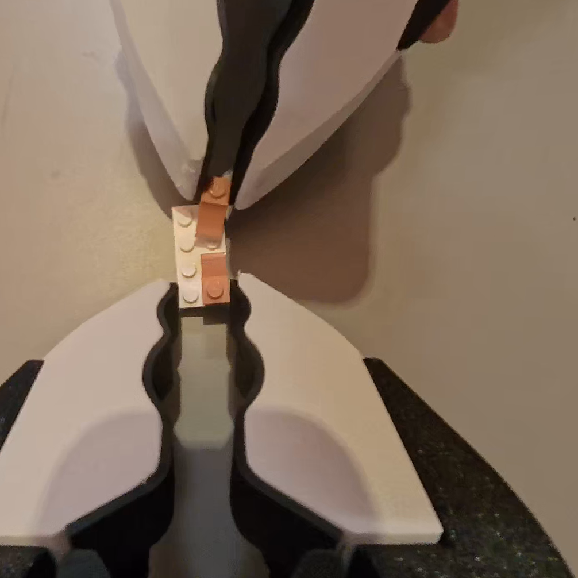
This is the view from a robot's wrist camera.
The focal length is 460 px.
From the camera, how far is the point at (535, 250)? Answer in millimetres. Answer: 180 millimetres
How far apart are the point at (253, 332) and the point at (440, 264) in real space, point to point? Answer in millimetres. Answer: 92 millimetres
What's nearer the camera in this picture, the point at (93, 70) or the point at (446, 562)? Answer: the point at (446, 562)
